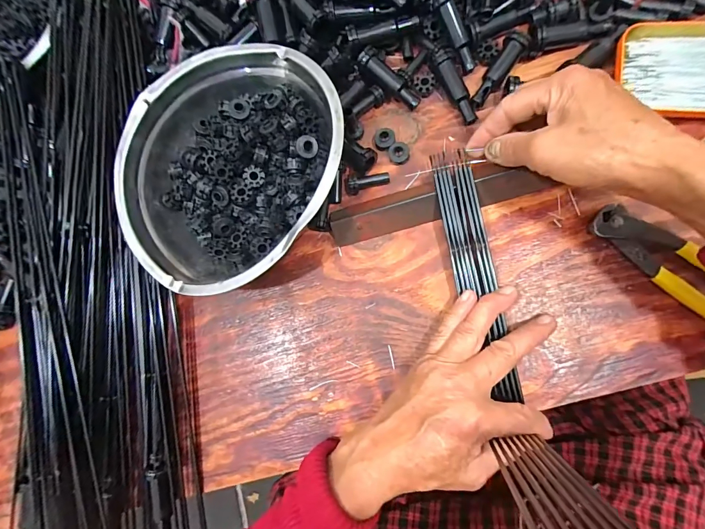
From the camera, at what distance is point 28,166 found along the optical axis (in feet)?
1.074

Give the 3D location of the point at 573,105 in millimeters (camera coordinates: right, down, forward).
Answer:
(137, -98, 222)

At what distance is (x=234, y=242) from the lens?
329 mm

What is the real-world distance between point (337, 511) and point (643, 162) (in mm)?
294

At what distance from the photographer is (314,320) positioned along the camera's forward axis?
324 mm

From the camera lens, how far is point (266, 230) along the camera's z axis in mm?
302

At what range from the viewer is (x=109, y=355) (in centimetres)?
32.2

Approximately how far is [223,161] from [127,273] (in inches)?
5.30

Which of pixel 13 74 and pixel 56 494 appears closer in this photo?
pixel 56 494

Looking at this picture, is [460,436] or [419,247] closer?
[460,436]

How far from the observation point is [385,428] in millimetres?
263

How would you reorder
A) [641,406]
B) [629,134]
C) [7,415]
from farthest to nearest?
[641,406] → [7,415] → [629,134]

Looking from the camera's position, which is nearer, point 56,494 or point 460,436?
point 460,436

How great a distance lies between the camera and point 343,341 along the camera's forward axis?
0.318 metres

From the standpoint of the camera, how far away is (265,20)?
1.062ft

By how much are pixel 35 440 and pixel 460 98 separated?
46.5 centimetres

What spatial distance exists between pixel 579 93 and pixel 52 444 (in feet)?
1.548

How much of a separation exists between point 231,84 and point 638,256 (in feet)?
1.244

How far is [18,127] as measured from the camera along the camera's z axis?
329 mm

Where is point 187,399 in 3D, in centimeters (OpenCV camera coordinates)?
(-14.9, 12.3, 32.6)

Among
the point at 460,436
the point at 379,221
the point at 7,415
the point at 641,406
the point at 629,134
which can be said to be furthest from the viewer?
the point at 641,406

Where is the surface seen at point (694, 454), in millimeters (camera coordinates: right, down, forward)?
(402, 223, 422)

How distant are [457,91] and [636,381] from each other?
0.277m
